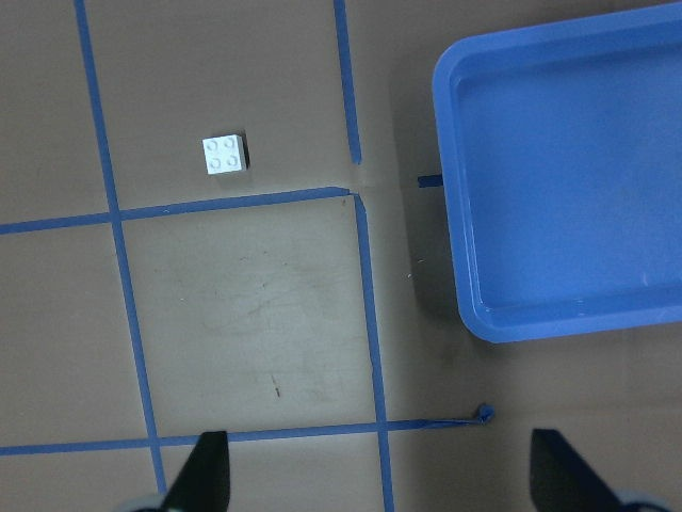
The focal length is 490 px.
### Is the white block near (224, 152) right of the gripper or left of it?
left

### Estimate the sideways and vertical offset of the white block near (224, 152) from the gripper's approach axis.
12.4 centimetres to the left, then 12.4 centimetres up

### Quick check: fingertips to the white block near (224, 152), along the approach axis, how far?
31.3 centimetres

